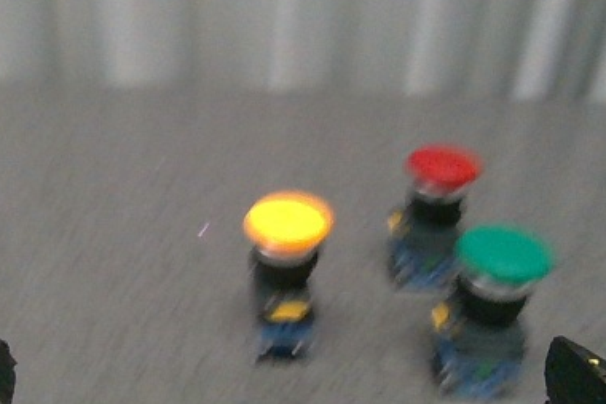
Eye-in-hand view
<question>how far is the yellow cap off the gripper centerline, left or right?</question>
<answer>2.6 cm to the right.</answer>
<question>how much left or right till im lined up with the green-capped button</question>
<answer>11.7 cm to the right.</answer>
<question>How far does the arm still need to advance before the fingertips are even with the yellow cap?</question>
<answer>Around 17.4 cm.</answer>
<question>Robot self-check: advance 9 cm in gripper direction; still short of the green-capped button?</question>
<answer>Yes.</answer>
